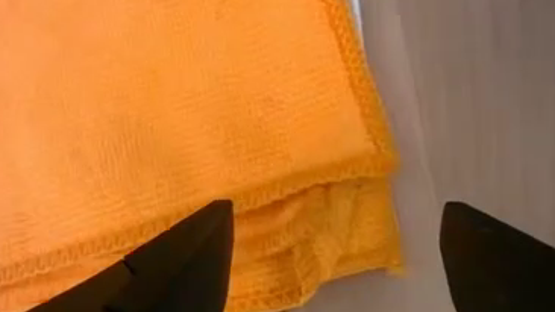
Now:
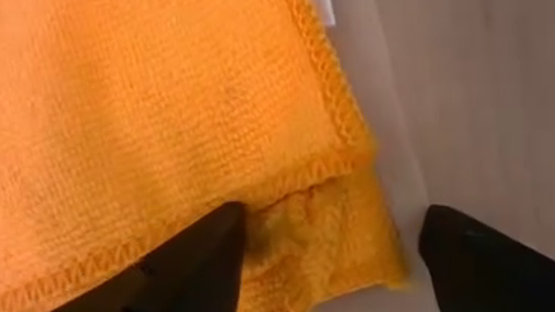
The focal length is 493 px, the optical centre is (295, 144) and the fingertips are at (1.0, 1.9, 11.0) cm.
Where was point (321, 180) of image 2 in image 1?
[352, 177]
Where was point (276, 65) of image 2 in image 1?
[317, 82]
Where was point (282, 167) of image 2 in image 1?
[312, 165]
